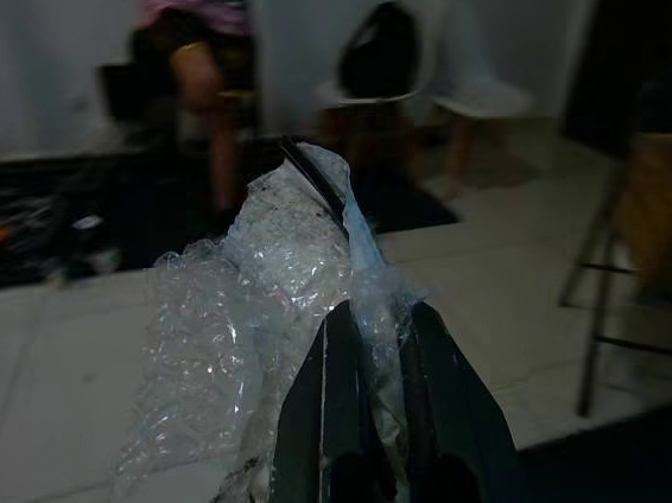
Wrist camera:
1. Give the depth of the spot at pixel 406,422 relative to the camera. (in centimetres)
That's 7.9 centimetres.
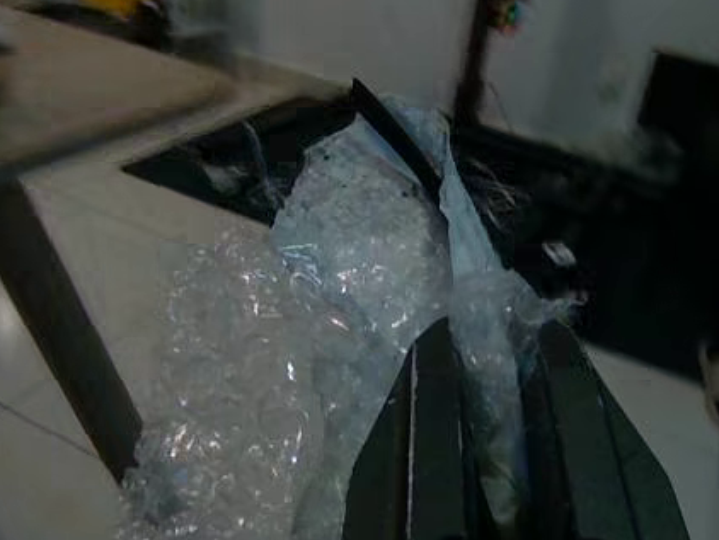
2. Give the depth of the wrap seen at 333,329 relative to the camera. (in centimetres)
That's 12.7 centimetres.
